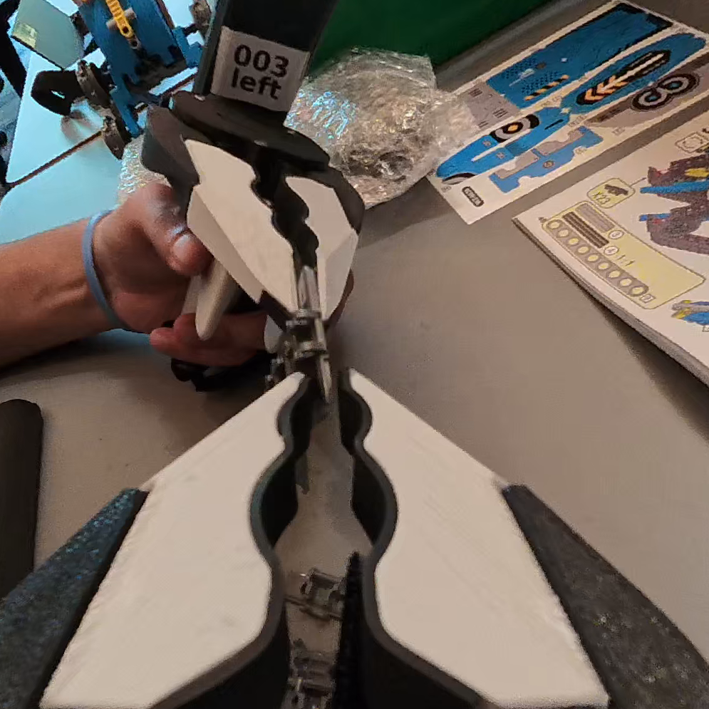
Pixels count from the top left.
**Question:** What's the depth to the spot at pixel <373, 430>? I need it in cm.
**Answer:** 10.9cm, roughly.

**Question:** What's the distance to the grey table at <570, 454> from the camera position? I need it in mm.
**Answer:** 223mm, roughly.

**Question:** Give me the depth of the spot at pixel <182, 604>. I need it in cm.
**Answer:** Close to 7.0cm.

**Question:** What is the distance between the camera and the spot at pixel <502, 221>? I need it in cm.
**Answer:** Roughly 32.4cm.

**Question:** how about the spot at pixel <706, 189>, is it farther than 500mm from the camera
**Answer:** No.

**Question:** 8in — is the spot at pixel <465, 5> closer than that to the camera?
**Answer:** No.

